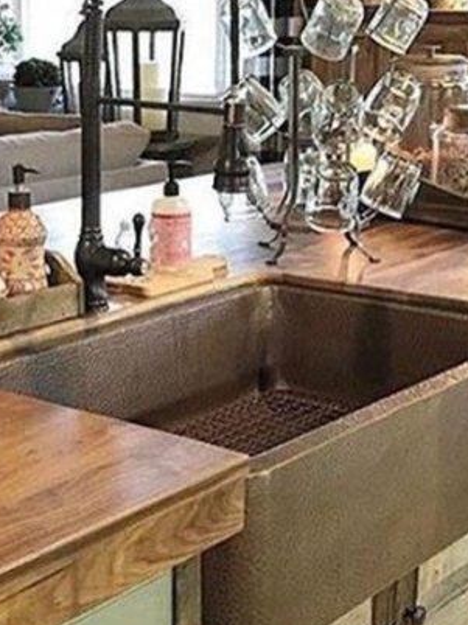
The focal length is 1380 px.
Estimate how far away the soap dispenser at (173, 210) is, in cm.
226.6
